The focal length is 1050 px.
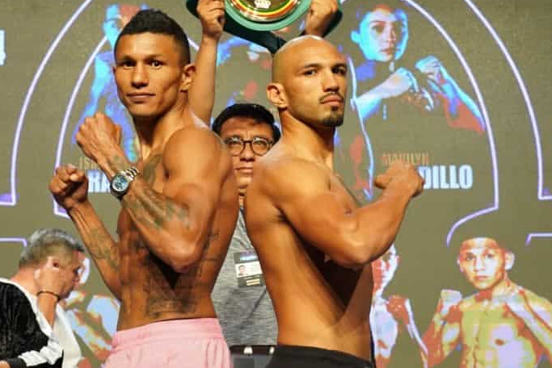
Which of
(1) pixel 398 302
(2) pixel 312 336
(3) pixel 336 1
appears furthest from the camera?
(1) pixel 398 302

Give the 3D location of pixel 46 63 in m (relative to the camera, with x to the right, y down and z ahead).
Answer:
(-1.19, -0.63, 5.38)

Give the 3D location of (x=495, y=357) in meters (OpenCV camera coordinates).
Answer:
(1.08, 0.85, 5.21)

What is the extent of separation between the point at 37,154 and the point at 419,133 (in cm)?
195

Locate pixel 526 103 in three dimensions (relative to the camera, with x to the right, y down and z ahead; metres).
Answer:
(1.27, -0.41, 5.40)

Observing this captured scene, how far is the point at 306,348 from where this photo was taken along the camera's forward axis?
2.53m

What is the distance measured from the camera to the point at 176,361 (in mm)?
2482

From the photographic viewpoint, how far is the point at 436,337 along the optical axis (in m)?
5.23

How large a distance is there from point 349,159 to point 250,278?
6.40 feet

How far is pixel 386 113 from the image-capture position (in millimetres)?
5345

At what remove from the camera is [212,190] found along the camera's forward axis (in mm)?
2554

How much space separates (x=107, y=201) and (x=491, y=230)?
1940mm

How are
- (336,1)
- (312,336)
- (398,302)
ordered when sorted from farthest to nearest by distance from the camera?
(398,302), (336,1), (312,336)

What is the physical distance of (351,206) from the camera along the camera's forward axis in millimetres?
2598

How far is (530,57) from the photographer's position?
5.42 meters

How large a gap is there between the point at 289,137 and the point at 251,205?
8.8 inches

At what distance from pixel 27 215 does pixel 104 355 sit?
81 cm

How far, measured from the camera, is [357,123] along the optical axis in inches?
210

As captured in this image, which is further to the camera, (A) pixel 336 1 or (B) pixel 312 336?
(A) pixel 336 1

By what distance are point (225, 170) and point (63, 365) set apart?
2.06 m

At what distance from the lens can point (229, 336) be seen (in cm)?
346

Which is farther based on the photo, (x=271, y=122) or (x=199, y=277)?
(x=271, y=122)

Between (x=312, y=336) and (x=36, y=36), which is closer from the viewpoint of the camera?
(x=312, y=336)
